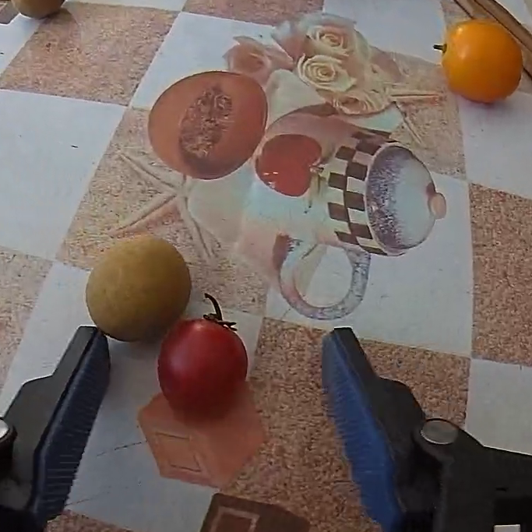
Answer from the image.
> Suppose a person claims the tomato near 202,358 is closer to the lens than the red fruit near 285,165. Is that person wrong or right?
right
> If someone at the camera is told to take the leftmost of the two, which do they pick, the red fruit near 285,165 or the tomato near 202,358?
the tomato
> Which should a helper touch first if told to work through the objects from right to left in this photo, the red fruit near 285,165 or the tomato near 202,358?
the red fruit
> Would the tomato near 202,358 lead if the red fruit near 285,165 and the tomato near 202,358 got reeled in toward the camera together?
yes
